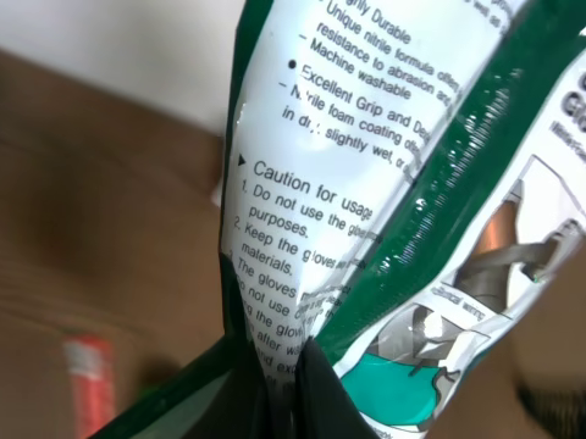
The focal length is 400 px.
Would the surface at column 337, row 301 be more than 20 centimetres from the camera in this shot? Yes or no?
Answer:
no
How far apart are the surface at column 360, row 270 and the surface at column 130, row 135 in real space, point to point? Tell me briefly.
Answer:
About 56.6 centimetres apart.
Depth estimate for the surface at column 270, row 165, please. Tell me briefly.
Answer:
Looks like 7.2 centimetres.
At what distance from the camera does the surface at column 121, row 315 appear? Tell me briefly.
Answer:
About 47.0 centimetres.
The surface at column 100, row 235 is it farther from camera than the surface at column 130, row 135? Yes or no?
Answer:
no
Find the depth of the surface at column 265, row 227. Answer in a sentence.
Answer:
I'd say 7.3 centimetres.
